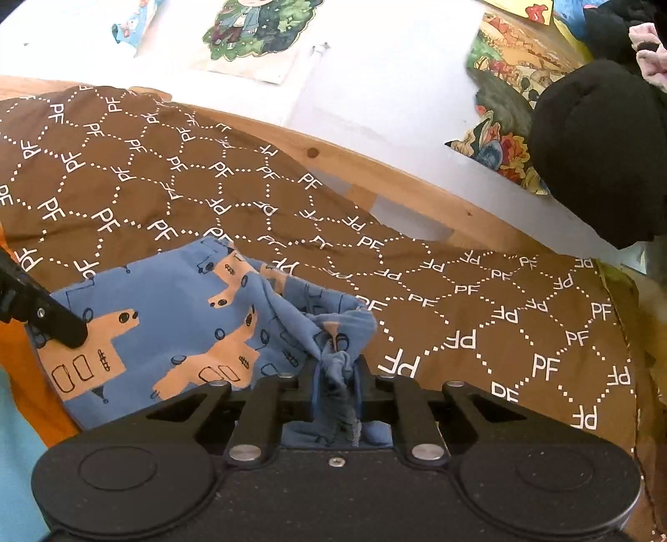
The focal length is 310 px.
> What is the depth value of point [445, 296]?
36.2 centimetres
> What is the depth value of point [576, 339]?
28.0 centimetres
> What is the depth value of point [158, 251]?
30.0 centimetres
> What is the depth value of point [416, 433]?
6.2 centimetres
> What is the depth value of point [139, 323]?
16.1 centimetres
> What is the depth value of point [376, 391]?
10.0 centimetres
